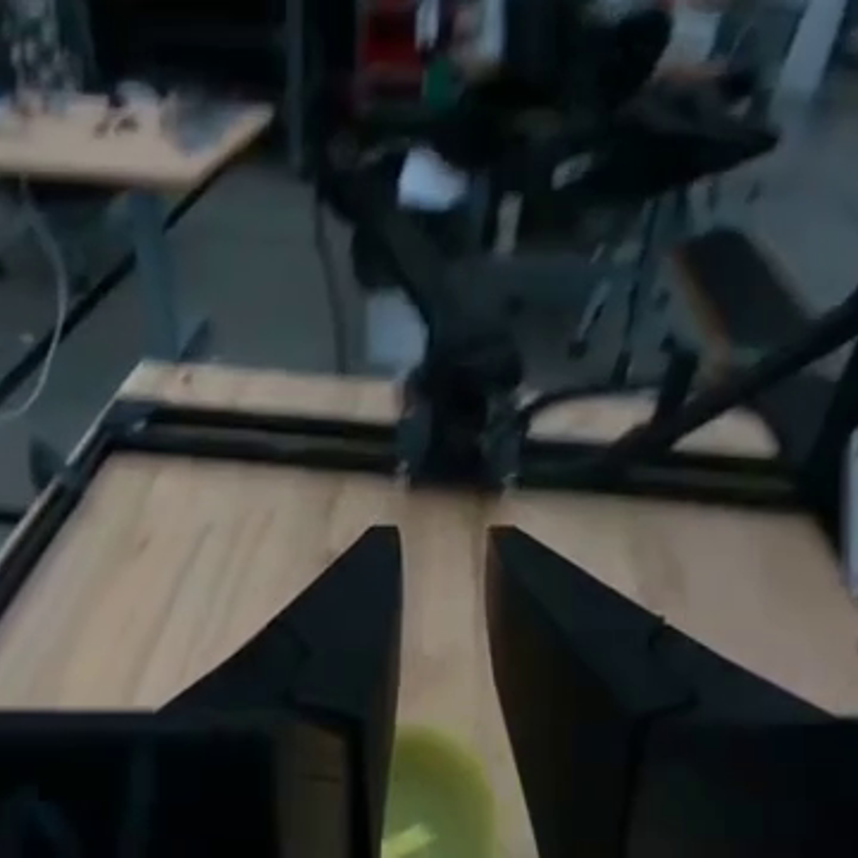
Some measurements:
Input: How far would the fingers have to move in a straight line to touch the yellow bowl @ (437, 825) (centimetres)?
Output: 41.1
